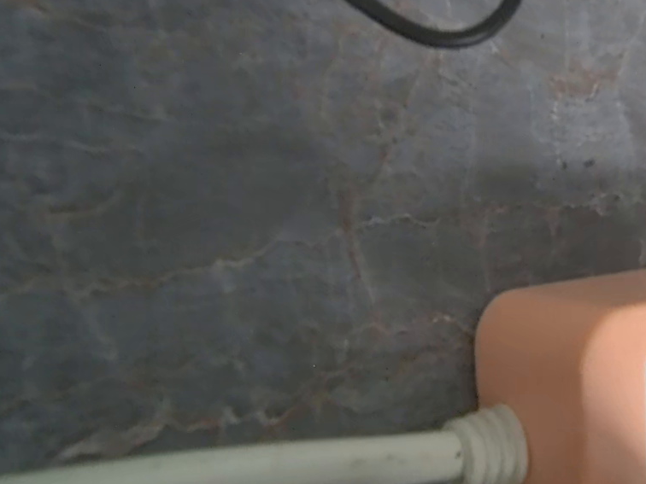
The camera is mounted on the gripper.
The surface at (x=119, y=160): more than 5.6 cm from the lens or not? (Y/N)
Y.
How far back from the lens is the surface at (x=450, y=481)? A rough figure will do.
Approximately 10 cm.
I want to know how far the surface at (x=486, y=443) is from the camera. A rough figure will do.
Approximately 9 cm.
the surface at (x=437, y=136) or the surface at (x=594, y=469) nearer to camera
The surface at (x=594, y=469).
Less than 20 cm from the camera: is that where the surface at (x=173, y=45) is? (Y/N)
Y.
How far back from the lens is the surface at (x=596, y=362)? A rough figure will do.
Approximately 8 cm.
